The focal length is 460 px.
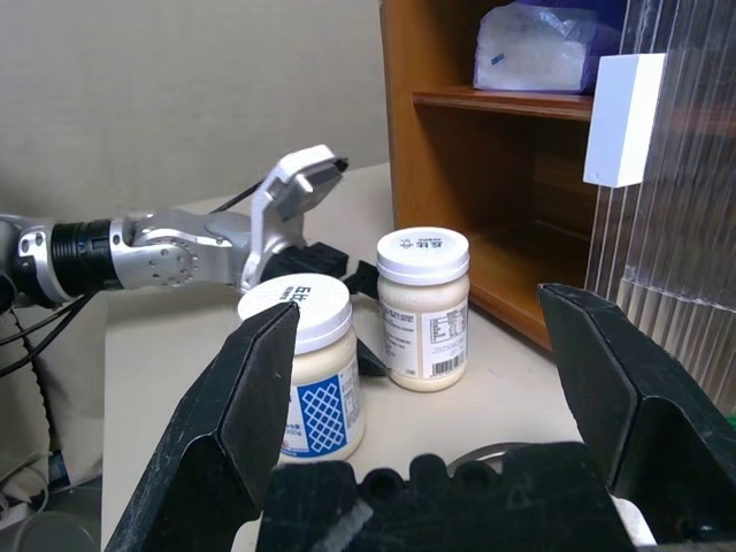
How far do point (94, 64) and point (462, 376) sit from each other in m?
0.941

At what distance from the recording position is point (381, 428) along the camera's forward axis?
24.6 cm

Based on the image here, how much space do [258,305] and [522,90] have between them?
0.705 ft

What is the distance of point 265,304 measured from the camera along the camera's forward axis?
22.0 centimetres

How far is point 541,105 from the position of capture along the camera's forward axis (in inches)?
10.04

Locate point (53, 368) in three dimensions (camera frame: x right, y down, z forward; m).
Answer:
(-0.737, 0.224, 1.065)

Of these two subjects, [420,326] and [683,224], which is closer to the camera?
[683,224]

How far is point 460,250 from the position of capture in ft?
0.833

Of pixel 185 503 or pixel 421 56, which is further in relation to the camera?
pixel 421 56

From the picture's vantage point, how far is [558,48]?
27.0cm

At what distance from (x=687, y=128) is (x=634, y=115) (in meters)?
0.022

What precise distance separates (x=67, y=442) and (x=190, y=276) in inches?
43.32

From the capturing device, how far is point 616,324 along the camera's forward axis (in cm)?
8.1

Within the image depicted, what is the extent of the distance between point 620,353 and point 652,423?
1.2 cm

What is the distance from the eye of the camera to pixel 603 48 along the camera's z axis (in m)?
0.259

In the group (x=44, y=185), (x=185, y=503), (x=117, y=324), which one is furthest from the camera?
(x=44, y=185)

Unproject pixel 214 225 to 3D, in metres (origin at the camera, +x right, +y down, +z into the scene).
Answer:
(-0.111, -0.036, 0.337)

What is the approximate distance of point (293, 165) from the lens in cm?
28.5

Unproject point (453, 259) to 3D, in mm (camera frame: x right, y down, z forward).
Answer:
(48, -8, 246)

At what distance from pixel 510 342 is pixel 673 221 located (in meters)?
0.144

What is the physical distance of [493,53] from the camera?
12.07 inches

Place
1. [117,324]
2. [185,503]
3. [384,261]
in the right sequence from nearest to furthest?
[185,503] < [384,261] < [117,324]

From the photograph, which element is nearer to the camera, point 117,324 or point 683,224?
point 683,224
